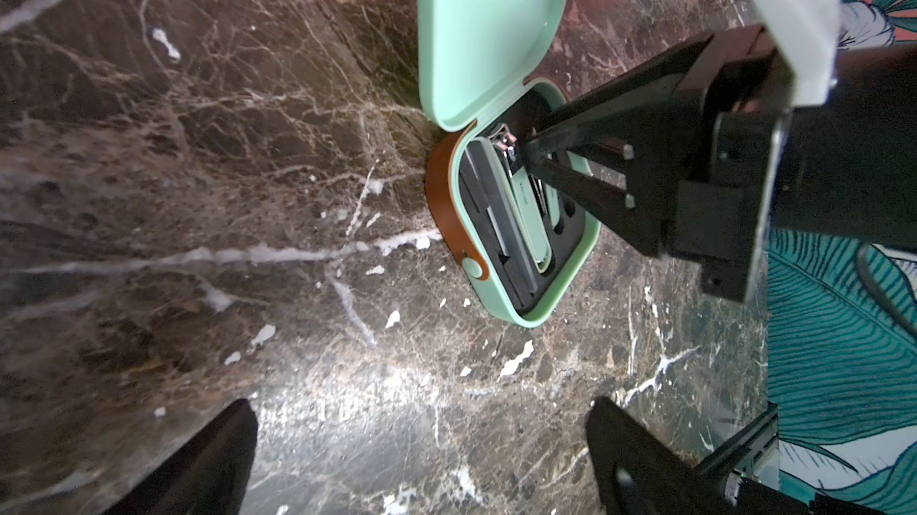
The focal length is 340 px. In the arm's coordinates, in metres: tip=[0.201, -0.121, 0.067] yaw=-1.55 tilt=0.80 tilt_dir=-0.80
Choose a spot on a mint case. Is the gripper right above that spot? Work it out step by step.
Mint case: pixel (500, 307)
Where the gripper would land: (337, 359)
Offset right in the picture: about 0.075 m
Offset up in the picture: about 0.013 m
Picture right, in the arm's axes = (cos(yaw), sin(yaw)) = (cos(-1.55), sin(-1.55)) = (0.021, -1.000)
Picture up, in the arm's axes = (-sin(yaw), cos(yaw)) = (1.000, 0.021)
Move = offset right * picture right + offset up * picture up = 0.075 * (0.021, -1.000) + 0.013 * (1.000, 0.021) = (0.015, -0.075) m
New position = tip + move = (0.201, -0.121) + (0.015, -0.075) = (0.216, -0.196) m
Length of the move = sqrt(0.015^2 + (-0.075)^2) = 0.076 m
Lined up (within 0.02 m)? 0.076 >= 0.02, so no
